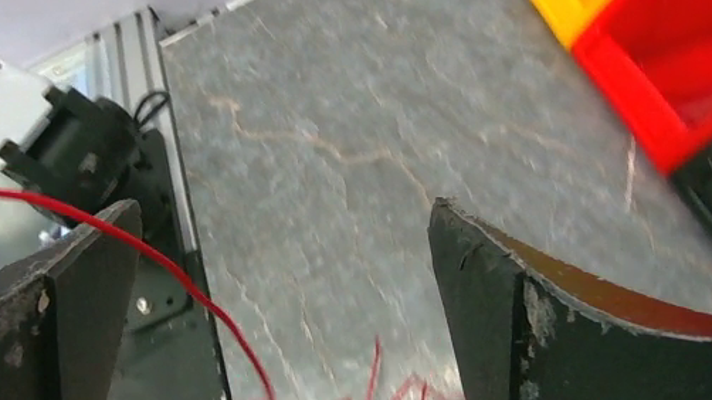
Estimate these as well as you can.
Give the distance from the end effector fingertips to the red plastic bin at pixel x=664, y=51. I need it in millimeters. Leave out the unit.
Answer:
388
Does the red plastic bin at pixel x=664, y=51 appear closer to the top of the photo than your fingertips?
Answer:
yes
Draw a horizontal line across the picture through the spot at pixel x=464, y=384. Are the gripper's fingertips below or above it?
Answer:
above
